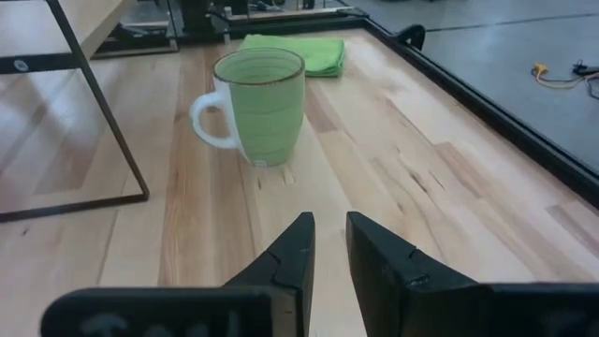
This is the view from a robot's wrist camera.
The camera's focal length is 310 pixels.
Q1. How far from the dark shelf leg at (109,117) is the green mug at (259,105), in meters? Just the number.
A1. 0.120

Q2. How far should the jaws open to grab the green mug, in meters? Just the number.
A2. 0.091

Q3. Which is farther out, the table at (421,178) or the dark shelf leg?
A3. table

